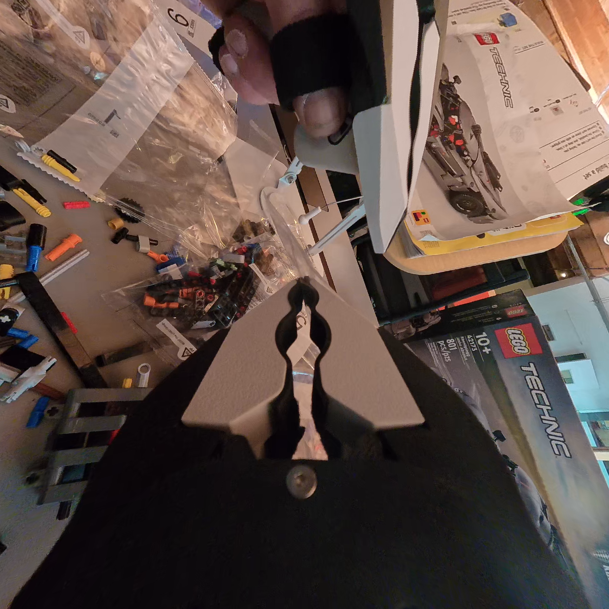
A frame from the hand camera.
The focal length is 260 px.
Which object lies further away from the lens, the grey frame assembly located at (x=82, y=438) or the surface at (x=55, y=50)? My answer is the surface at (x=55, y=50).
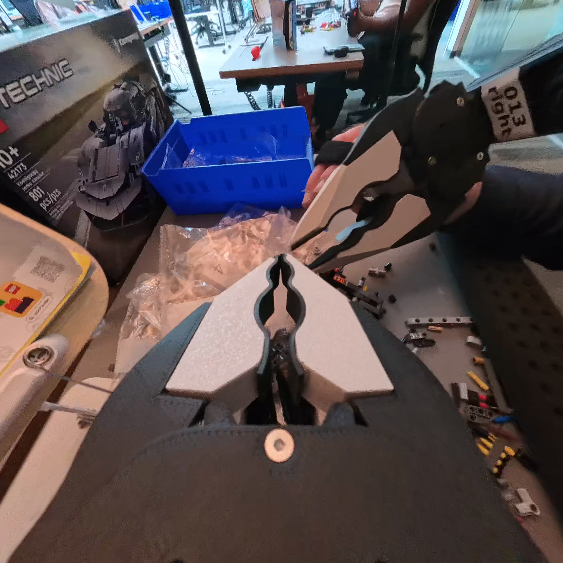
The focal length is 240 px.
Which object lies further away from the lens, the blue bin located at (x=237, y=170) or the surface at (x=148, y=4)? My answer is the surface at (x=148, y=4).
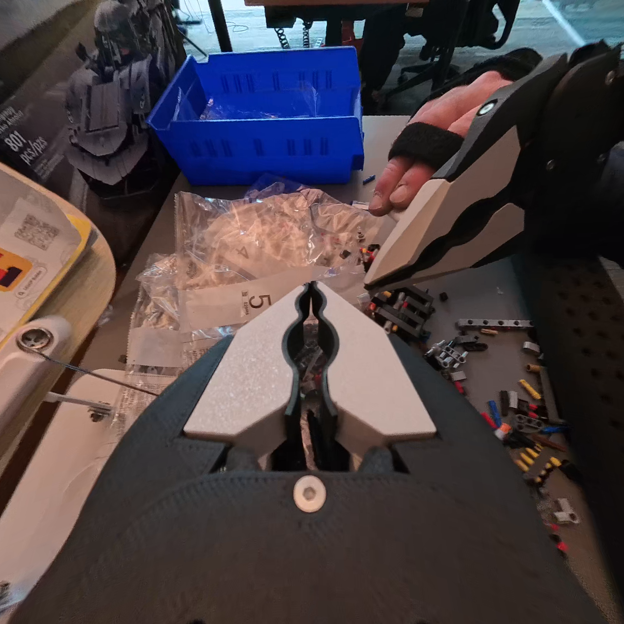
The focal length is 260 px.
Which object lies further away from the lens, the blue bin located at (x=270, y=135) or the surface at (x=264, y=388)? My answer is the blue bin located at (x=270, y=135).
